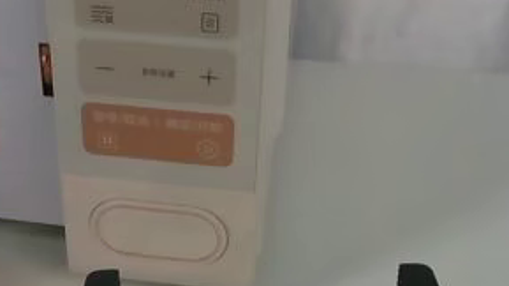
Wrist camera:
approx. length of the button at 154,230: 5.8 cm
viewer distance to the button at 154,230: 28.3 cm
